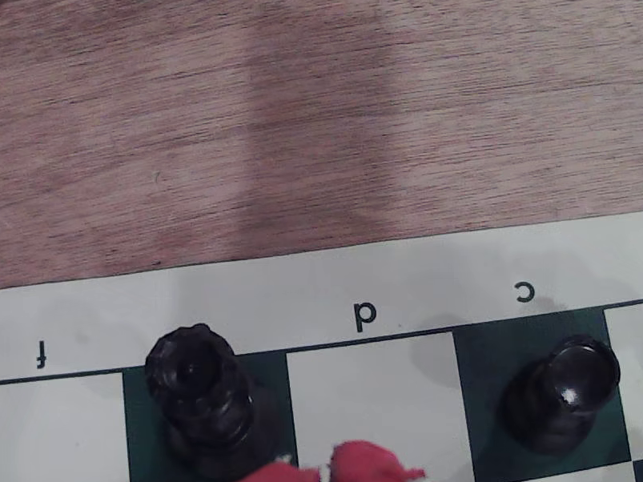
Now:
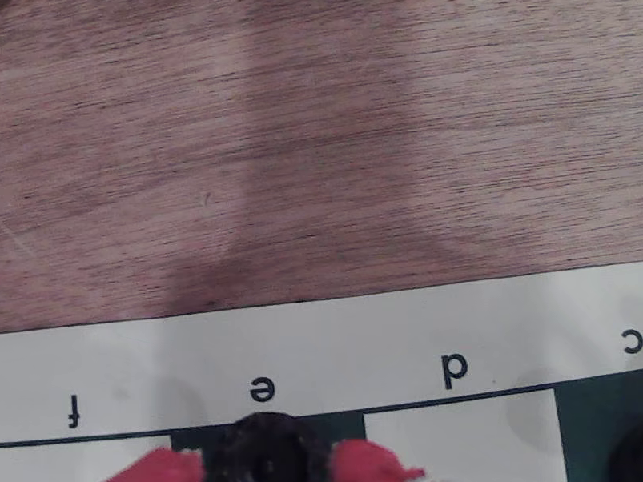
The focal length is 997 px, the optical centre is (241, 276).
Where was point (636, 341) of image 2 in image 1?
[528, 292]
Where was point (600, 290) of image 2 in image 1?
[495, 248]
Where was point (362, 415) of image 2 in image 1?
[284, 355]
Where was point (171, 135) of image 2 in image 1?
[127, 124]
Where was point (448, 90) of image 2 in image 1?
[365, 82]
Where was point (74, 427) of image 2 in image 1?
[41, 368]
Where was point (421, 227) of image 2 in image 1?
[338, 197]
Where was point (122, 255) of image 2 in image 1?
[84, 224]
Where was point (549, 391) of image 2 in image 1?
[448, 334]
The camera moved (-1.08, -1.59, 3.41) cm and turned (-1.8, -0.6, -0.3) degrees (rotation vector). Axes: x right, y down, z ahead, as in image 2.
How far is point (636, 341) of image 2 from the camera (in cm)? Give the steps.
Match in image 1: (528, 292)
Lens distortion: too large to triangulate
Depth ≈ 18.2 cm
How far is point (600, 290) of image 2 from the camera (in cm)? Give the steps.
Match in image 1: (495, 248)
Lens distortion: too large to triangulate
Depth ≈ 18.6 cm
